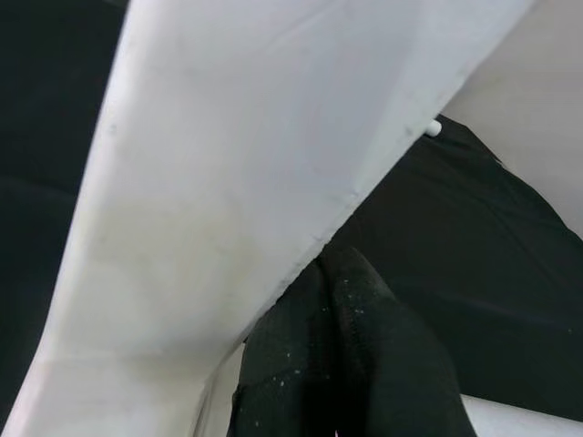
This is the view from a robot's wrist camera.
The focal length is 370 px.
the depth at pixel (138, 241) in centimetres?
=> Pixel (138, 241) is at a depth of 6.5 cm.
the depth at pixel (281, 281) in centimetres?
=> Pixel (281, 281) is at a depth of 6.8 cm.
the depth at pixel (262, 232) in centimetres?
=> Pixel (262, 232) is at a depth of 6.4 cm.
